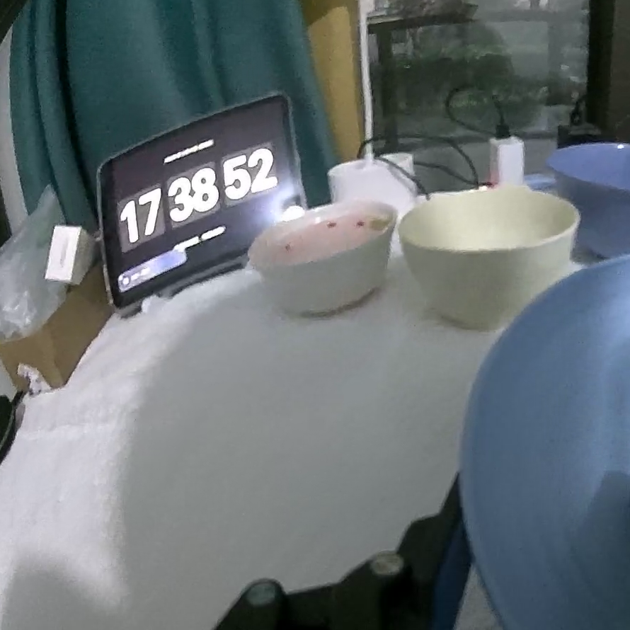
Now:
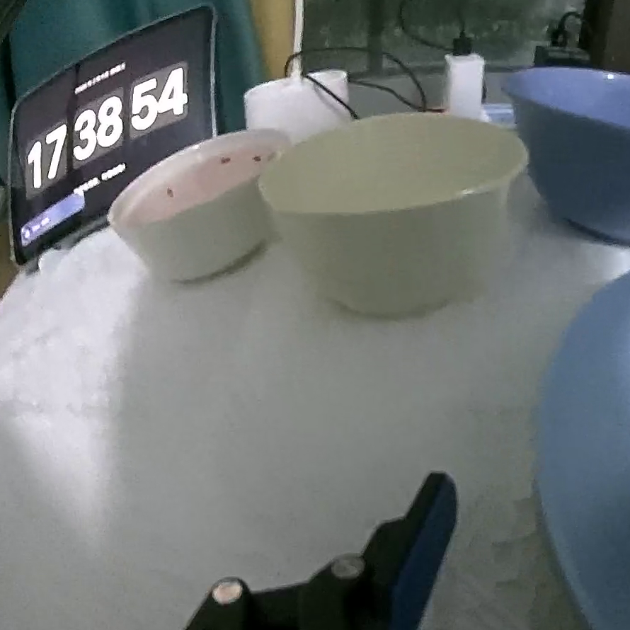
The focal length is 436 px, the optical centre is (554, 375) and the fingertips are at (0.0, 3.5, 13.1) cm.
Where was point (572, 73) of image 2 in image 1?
[595, 148]
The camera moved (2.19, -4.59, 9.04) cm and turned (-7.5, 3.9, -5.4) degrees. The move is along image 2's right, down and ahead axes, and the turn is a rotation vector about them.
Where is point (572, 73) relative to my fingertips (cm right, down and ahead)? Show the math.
In image 1: (595, 148)
Lens distortion: too large to triangulate
Estimated depth ≈ 24.6 cm
Right of the camera ≈ 1.2 cm
Down from the camera ≈ -20.7 cm
Offset = (right, down, depth) - fingertips = (1.2, -20.7, 24.6) - (0.0, 3.5, 13.1) = (1.2, -24.2, 11.5) cm
Between the fingers? no
